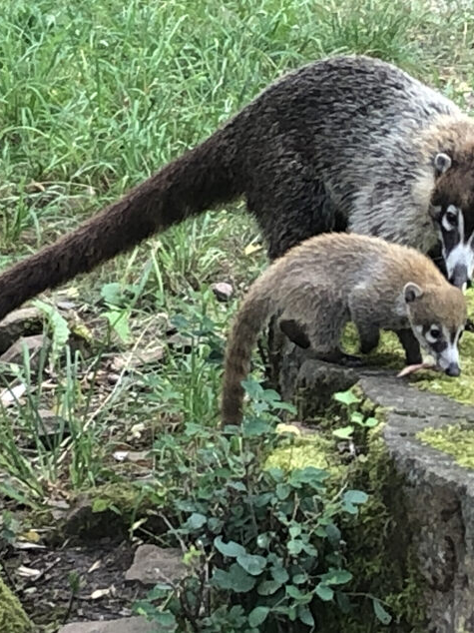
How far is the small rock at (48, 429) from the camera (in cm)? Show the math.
Edge pixels: (26, 436), (69, 436)
Actual size: about 14.0 cm
Apparent size = 69 - 26 = 43 px
Focal length: about 2360 px
Depth = focal length * actual size / apparent size = 2360 * 14.0 / 43 = 768.4 cm
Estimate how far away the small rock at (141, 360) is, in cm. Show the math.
Edge pixels: (110, 365), (165, 352)
Actual size: about 21.4 cm
Apparent size = sqrt((165 - 110)^2 + (365 - 352)^2) = 57 px
Depth = focal length * actual size / apparent size = 2360 * 21.4 / 57 = 886.0 cm
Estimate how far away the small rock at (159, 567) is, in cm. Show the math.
Edge pixels: (125, 571), (186, 571)
Actual size: about 16.2 cm
Apparent size = 186 - 125 = 61 px
Depth = focal length * actual size / apparent size = 2360 * 16.2 / 61 = 626.8 cm
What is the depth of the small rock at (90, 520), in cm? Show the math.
Edge pixels: (61, 525), (127, 525)
Actual size: about 18.8 cm
Apparent size = 127 - 61 = 66 px
Depth = focal length * actual size / apparent size = 2360 * 18.8 / 66 = 672.2 cm
